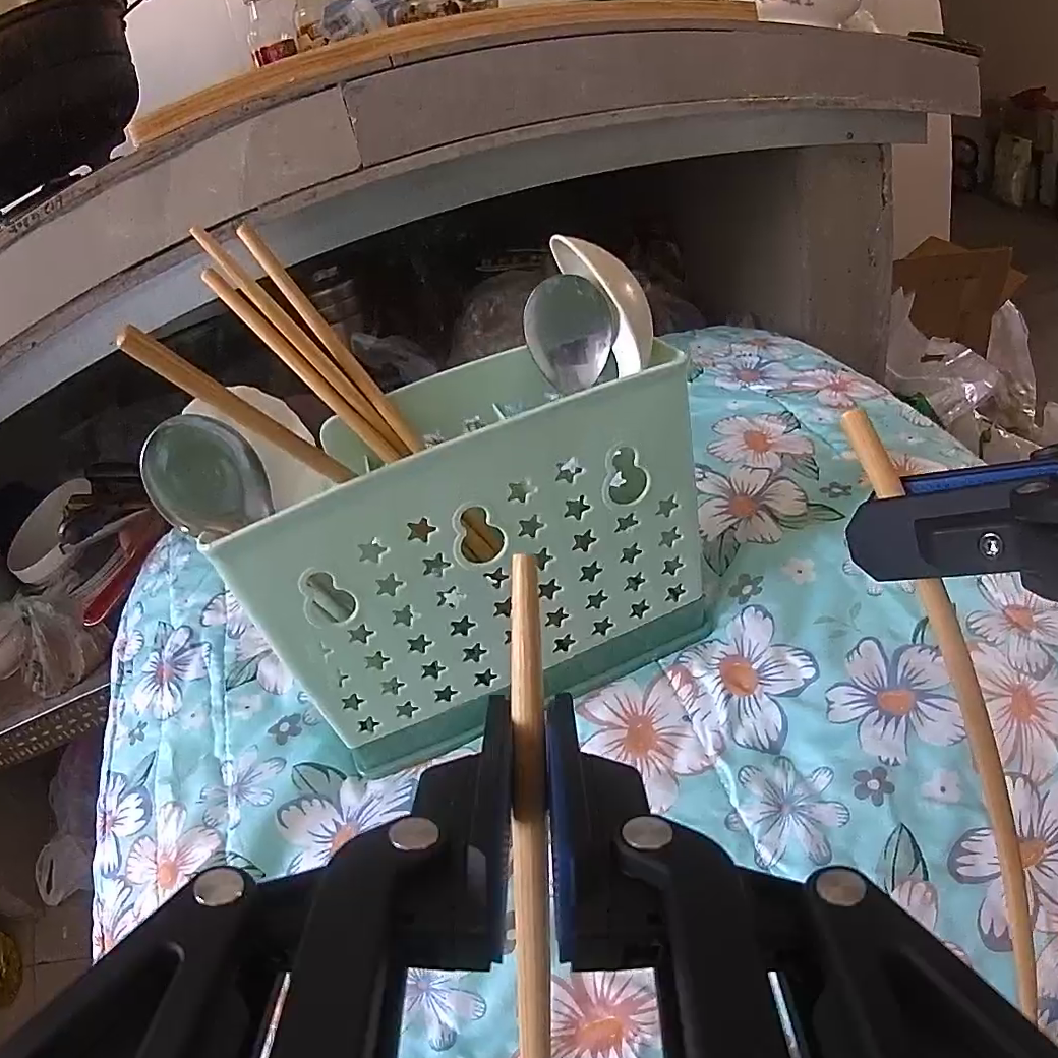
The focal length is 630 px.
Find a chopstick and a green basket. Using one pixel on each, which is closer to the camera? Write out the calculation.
Chopstick: at (183, 374), depth ~ 13.9 cm
Green basket: at (359, 581), depth ~ 21.6 cm
Comparison: 13.9 < 21.6
Closer: chopstick
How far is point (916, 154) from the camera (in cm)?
100.6
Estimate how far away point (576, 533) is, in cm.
23.8
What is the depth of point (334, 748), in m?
0.285
